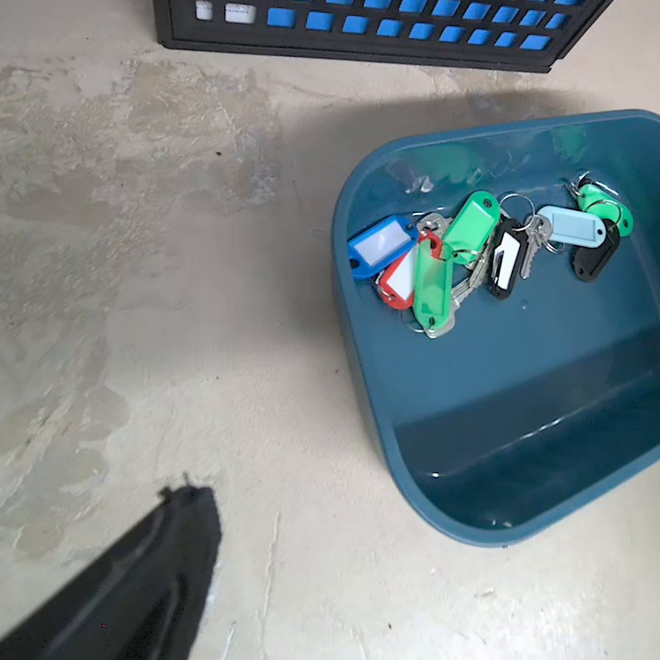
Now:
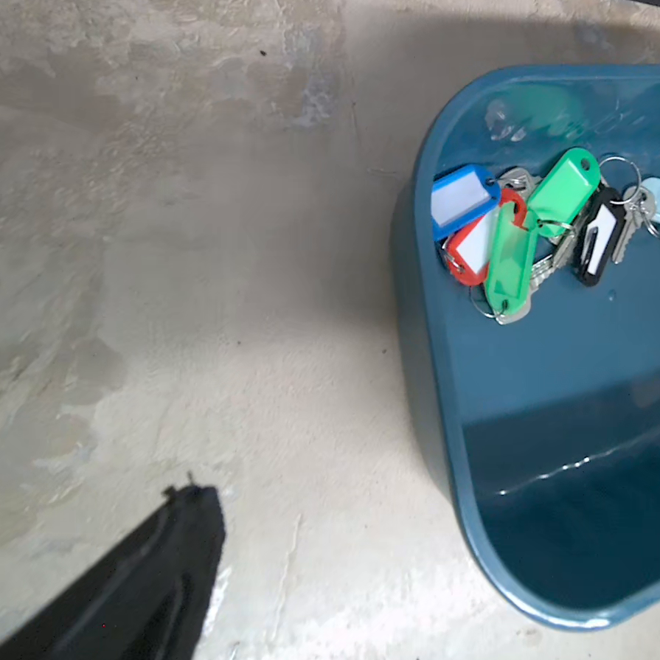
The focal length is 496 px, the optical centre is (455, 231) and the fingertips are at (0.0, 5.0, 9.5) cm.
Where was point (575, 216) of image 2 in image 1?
[483, 244]
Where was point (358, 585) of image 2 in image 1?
[332, 565]
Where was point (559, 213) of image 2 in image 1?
[469, 244]
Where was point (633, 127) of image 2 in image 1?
[522, 167]
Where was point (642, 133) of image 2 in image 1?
[532, 172]
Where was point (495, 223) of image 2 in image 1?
[417, 258]
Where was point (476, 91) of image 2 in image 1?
[375, 160]
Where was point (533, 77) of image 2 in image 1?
[428, 142]
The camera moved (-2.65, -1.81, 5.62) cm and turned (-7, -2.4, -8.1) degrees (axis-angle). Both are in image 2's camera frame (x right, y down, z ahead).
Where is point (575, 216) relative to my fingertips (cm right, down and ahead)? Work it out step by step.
Same point in image 1: (483, 244)
Lens distortion: small
With the camera's turn undone = (483, 244) rotated by (7, 2.4, 8.1) degrees = (506, 189)
Shift in x = 506 - 575 = -69 px
Pixels from centre = 506 - 455 = 51 px
Depth = (focal length * move right - pixels from centre * move ahead) / shift = (496 * (-2.65) - 51 * 5.62) / (-69) = (-1314.4 - 286.62) / (-69) = -1601.02 / (-69) = 23.2 cm
Right of the camera = (x - centre x) * depth / focal length = (575 - 455) * 23.2 / 496 = 5.6 cm
Down from the camera = (y - centre y) * depth / focal length = (216 - 231) * 23.2 / 496 = -0.7 cm
From the fingertips = (right, down, depth) - fingertips = (5.6, -0.7, 23.2) - (0.0, 5.0, 9.5) = (5.6, -5.7, 13.7) cm
Would the fingertips close on that exact spot? no
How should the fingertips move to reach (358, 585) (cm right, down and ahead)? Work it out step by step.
Same point in image 1: (332, 565)
Lens distortion: small
With the camera's turn undone = (332, 565) rotated by (7, 2.4, 8.1) degrees = (323, 463)
Shift in y = 463 - 585 = -122 px
Pixels from centre = 463 - 231 = 232 px
Depth = (focal length * move down - pixels from centre * move ahead) / shift = (496 * (-1.81) - 232 * 5.62) / (-122) = (-897.76 - 1303.84) / (-122) = -2201.6 / (-122) = 18.0 cm
Right of the camera: about -3.5 cm
Down from the camera: about 12.0 cm
From the fingertips = (right, down, depth) - fingertips = (-3.5, 12.0, 18.0) - (0.0, 5.0, 9.5) = (-3.5, 7.0, 8.5) cm
Would the fingertips close on that exact spot? no
